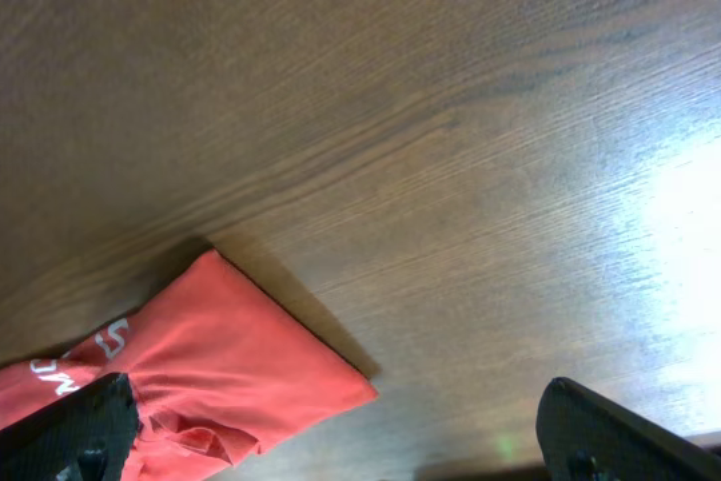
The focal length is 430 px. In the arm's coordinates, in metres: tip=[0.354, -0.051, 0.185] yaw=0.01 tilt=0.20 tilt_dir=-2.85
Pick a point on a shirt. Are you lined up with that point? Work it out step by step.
Shirt: pixel (207, 346)
Going straight down, the gripper lands at: (398, 150)
Offset right in the picture ≈ -0.135 m
Offset up in the picture ≈ -0.156 m
Picture right, in the arm's axes = (cos(yaw), sin(yaw)) = (cos(0.01), sin(0.01)) = (1.000, 0.010)
Picture up, in the arm's axes = (-sin(yaw), cos(yaw)) = (-0.010, 1.000)
Move = offset right * picture right + offset up * picture up = -0.135 * (1.000, 0.010) + (-0.156) * (-0.010, 1.000) = (-0.133, -0.157) m
New position = tip + move = (0.354, -0.051) + (-0.133, -0.157) = (0.221, -0.208) m
Distance to move = sqrt((-0.133)^2 + (-0.157)^2) = 0.206 m
Lined up (within 0.02 m)? 0.206 >= 0.02, so no
